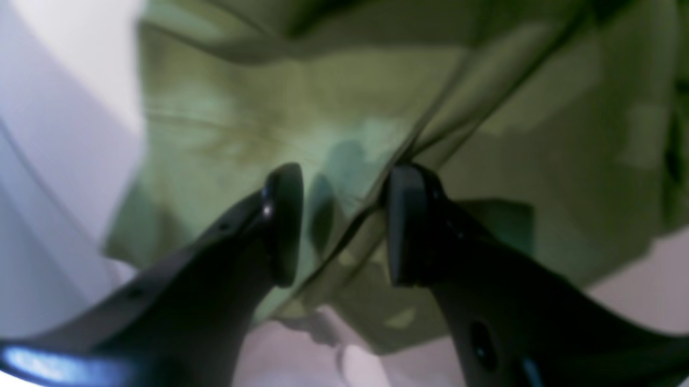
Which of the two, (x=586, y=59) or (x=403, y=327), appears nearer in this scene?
(x=586, y=59)

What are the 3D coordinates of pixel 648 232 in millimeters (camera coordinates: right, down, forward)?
(100, 12, 96)

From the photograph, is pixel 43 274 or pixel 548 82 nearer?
pixel 548 82

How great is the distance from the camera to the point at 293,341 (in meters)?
0.186

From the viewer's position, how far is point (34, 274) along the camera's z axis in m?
0.247

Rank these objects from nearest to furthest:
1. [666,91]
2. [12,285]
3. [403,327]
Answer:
[666,91]
[403,327]
[12,285]

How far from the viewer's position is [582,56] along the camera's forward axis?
3.57 inches

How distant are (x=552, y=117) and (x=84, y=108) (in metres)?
0.315

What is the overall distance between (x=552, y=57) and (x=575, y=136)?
2.7cm

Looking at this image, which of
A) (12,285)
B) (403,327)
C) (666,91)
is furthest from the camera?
(12,285)

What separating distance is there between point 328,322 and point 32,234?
0.995 feet

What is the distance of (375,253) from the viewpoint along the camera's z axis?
14.2 cm

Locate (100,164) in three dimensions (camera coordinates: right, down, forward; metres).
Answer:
(-0.203, -0.026, 0.235)

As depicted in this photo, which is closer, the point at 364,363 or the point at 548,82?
the point at 548,82

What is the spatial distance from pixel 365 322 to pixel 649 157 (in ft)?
0.444

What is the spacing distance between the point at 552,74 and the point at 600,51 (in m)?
0.014

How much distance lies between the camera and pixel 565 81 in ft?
0.307

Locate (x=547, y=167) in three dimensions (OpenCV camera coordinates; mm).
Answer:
(68, -10, 100)

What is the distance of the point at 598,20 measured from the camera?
0.295 feet

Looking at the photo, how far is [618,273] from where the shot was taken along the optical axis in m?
0.100

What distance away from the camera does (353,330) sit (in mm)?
162

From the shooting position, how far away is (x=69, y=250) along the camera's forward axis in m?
0.259
